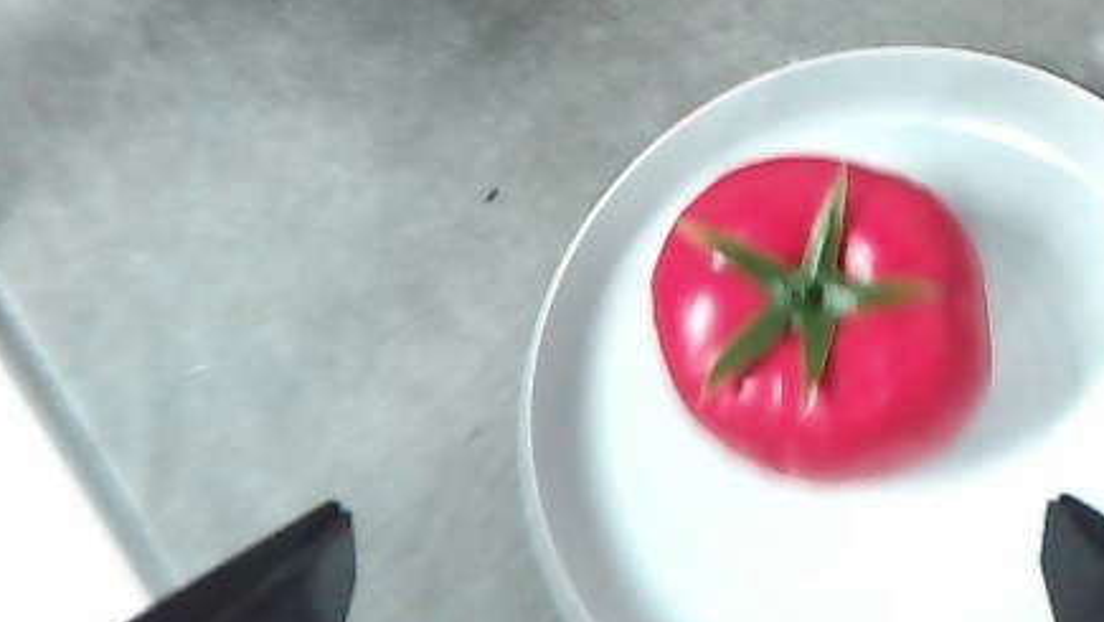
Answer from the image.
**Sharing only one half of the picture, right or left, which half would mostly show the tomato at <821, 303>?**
right

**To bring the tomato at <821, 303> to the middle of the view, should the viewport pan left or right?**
right

